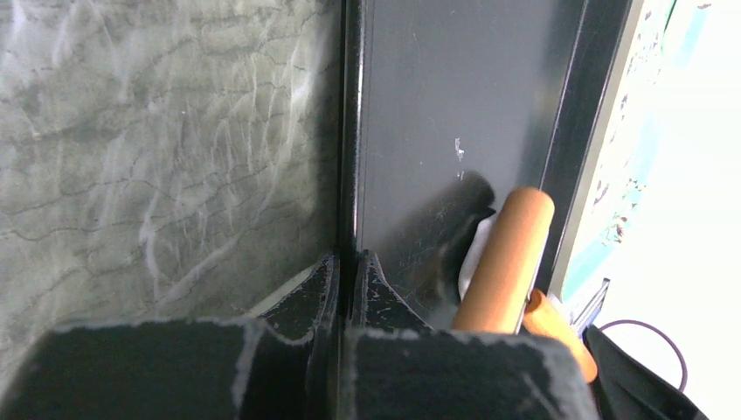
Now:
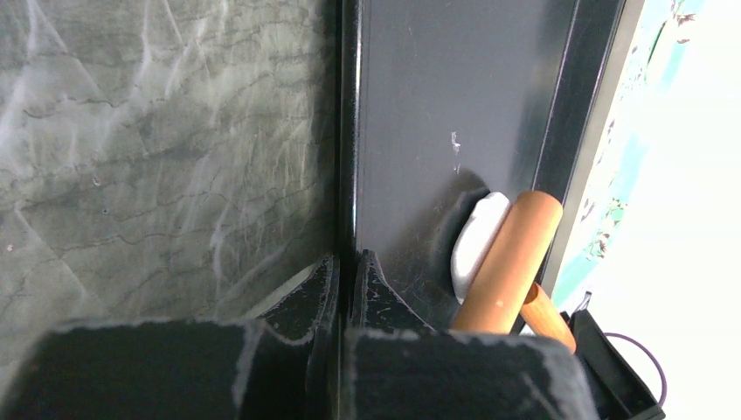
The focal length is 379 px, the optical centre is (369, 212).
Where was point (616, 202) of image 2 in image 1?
[633, 183]
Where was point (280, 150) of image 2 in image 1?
[217, 130]
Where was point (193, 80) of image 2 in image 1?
[90, 46]
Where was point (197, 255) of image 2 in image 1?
[123, 252]
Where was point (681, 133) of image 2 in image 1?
[704, 107]
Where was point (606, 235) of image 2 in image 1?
[624, 219]
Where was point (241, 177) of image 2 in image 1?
[170, 161]
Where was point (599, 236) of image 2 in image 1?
[616, 220]
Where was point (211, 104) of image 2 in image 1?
[118, 75]
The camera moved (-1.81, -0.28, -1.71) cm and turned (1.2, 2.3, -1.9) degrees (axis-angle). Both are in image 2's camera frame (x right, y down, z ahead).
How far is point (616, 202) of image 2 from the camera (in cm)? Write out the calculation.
In image 1: (633, 183)
Lens distortion: small
Without the rotation = (633, 183) rotated by (-1.2, -2.3, 1.9) degrees = (611, 200)
Shift in x = 611 − 616 = -5 px, too small to triangulate
Depth ≈ 59.9 cm
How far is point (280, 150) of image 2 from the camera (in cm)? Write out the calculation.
In image 1: (217, 130)
Lens distortion: small
Without the rotation = (217, 130) rotated by (-1.2, -2.3, 1.9) degrees = (203, 132)
Shift in x = 203 − 280 = -77 px
Pixels from centre = 203 − 369 = -166 px
Depth = (focal length × move right − pixels from centre × move ahead) ÷ shift = (379 × (-1.81) − (-166) × (-1.71)) ÷ (-77) = (-685.99 − 283.86) ÷ (-77) = -969.85 ÷ (-77) = 12.6 cm
